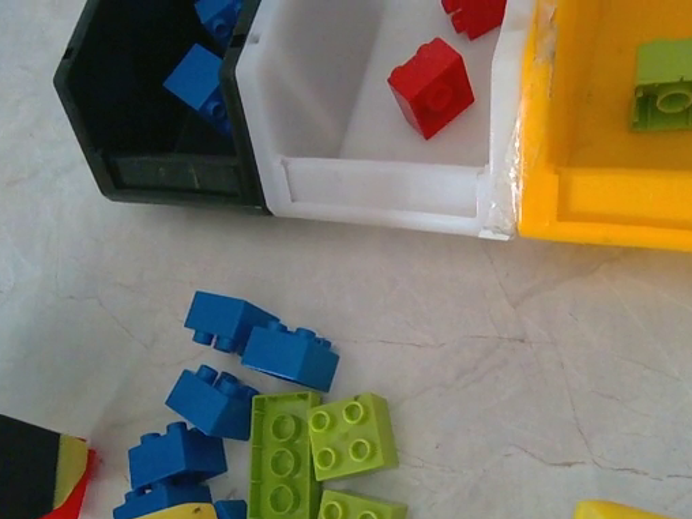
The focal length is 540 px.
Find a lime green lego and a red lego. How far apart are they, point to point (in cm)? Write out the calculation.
Lime green lego: at (683, 74), depth ≈ 20.2 cm
Red lego: at (432, 87), depth ≈ 24.8 cm
Gap across the image ≈ 9.3 cm
Depth gap = 24.8 − 20.2 = 4.6 cm
Straight-line distance = √(gap across the image² + depth gap²) = √(9.3² + 4.6²) = 10.4 cm
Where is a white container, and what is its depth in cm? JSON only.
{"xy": [334, 112], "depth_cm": 28.1}
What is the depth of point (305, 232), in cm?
28.9
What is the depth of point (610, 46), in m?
0.249
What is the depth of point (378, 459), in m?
0.219
